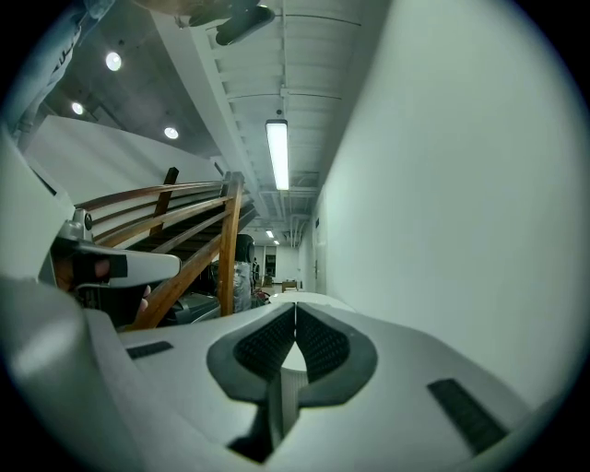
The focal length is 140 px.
Query: Not the pixel distance, the real one: how far is the spot at (x=312, y=169) from the spot at (x=228, y=132)? In metres, please. Format: JSON
Result: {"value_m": 1.30}
Query: Depth estimate for the spot at (x=385, y=215), please. In metres, please. Format: JSON
Result: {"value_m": 0.57}
Query: Estimate how far from the lens the spot at (x=244, y=264) is. In metres, please. Format: JSON
Result: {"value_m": 2.13}
Query: From where this photo was taken, how far away is the spot at (x=312, y=169)? In metres, please. Format: JSON
Result: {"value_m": 2.02}
Query: How much distance separates the camera from the spot at (x=366, y=113)? In metres, please. Format: JSON
Result: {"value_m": 0.62}
Query: what is distance between the spot at (x=315, y=253) and the spot at (x=366, y=113)
In metres, please. Format: JSON
Result: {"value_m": 2.08}
Query: depth of the spot at (x=228, y=132)
In metres, please. Format: JSON
Result: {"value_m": 1.12}
